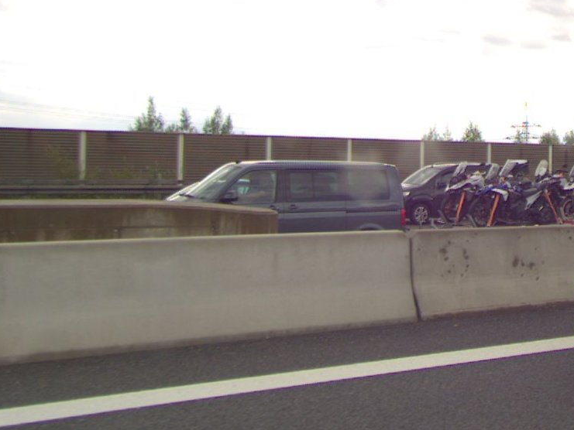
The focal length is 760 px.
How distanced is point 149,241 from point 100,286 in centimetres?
46

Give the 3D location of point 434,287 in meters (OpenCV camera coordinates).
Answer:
(0.56, 0.27, 2.89)

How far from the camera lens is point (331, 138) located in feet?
124

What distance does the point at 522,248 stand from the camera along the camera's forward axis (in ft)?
9.64

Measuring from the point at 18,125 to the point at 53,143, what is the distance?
147cm

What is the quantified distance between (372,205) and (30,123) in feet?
77.1

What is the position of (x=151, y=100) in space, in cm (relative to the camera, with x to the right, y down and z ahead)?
(-869, -737, 5344)

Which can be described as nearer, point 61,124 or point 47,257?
point 47,257

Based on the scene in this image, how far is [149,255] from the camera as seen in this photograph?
6315 millimetres

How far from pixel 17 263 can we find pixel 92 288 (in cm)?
53

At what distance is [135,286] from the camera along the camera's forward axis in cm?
629

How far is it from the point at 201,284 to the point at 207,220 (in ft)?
5.24

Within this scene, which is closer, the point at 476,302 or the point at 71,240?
the point at 476,302

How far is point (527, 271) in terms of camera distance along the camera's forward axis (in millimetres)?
2923

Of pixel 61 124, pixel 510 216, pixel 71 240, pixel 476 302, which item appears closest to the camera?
pixel 476 302

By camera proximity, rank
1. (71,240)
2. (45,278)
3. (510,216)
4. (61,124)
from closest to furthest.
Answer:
(510,216) → (45,278) → (71,240) → (61,124)

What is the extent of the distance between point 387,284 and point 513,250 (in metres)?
0.52

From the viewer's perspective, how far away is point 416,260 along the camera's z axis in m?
2.93

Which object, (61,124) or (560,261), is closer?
(560,261)

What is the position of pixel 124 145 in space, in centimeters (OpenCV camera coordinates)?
(-683, -297, 3544)

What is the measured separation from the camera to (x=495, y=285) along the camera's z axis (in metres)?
2.91

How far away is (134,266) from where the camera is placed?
622 centimetres

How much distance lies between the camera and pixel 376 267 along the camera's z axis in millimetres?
3164
